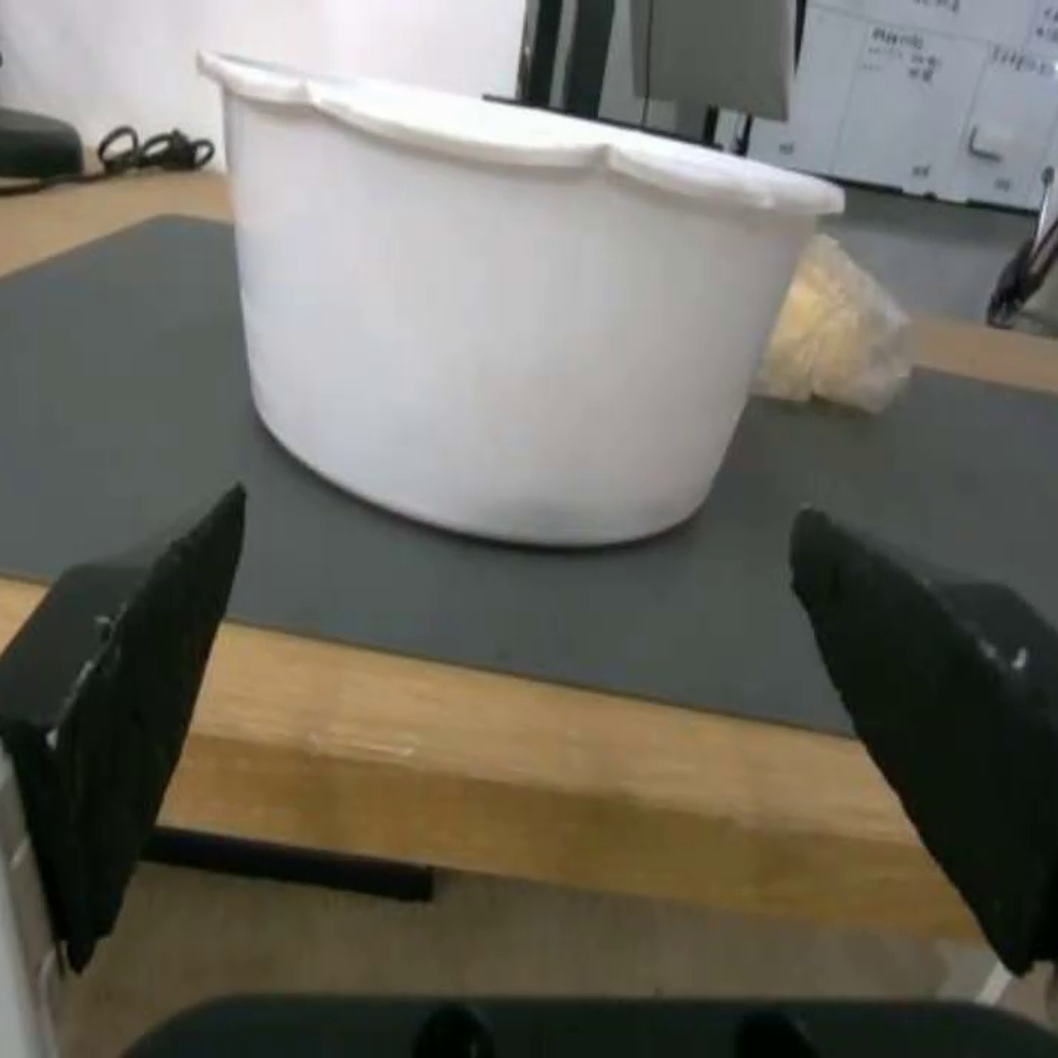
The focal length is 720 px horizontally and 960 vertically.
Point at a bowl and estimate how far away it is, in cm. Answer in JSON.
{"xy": [506, 296], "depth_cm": 18.8}
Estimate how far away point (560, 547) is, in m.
0.233
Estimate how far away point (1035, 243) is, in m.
1.984
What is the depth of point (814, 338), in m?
0.389
